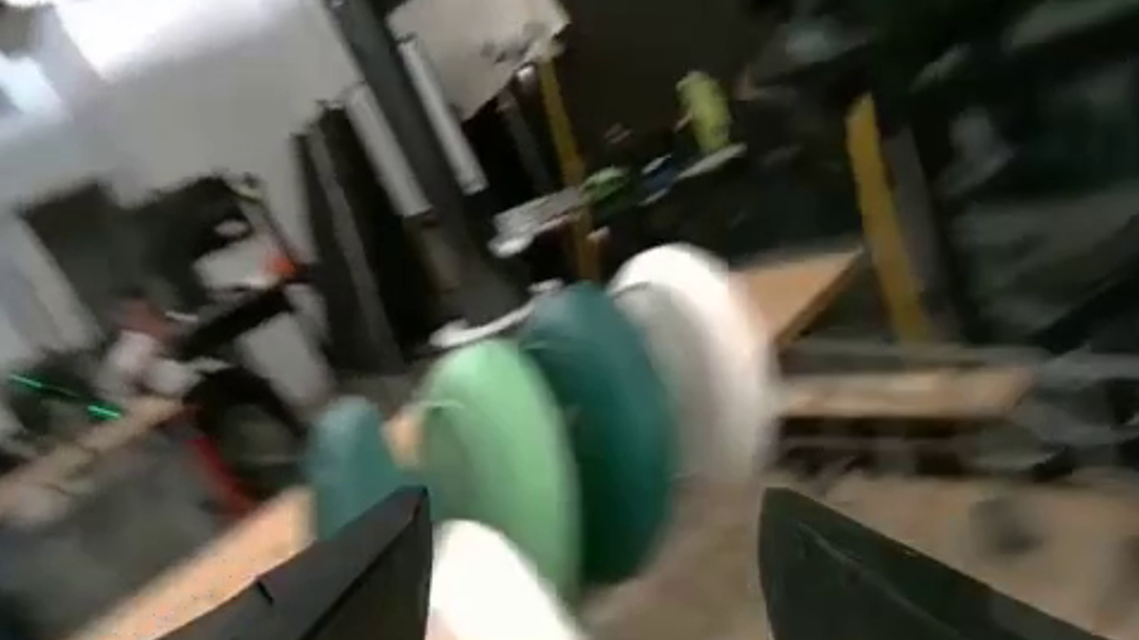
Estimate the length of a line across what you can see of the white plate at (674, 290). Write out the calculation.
Actual span ≈ 20.3 cm
Edge pixels: (661, 248), (756, 477)
Span in the image = √((756 − 661)² + (477 − 248)²) = 248 px
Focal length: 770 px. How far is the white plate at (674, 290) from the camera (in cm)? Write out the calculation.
Depth = focal length × actual span / span in the image = 770 × 20.3 / 248 = 63.0 cm
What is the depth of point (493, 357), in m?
0.557
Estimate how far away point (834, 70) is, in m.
0.400
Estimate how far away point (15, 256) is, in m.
3.715
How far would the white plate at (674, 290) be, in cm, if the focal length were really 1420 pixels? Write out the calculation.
Depth = focal length × actual span / span in the image = 1420 × 20.3 / 248 = 116.2 cm
